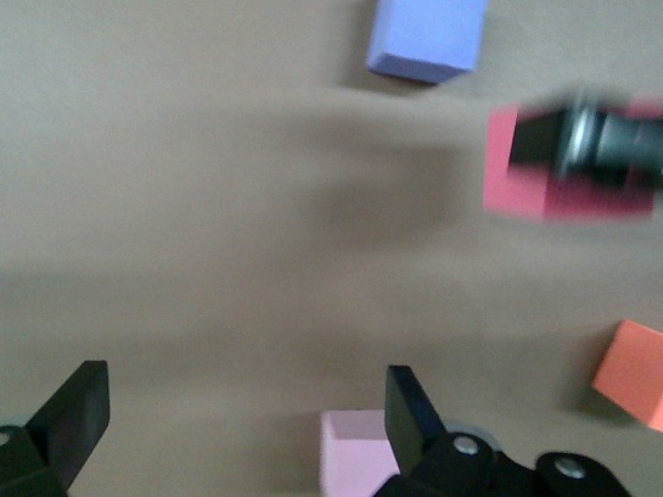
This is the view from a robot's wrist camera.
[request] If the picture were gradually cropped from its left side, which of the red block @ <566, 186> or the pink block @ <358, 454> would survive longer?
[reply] the red block
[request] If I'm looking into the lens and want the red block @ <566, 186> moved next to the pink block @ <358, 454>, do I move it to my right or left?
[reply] right
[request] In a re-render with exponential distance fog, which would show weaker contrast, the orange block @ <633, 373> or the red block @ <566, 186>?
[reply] the orange block
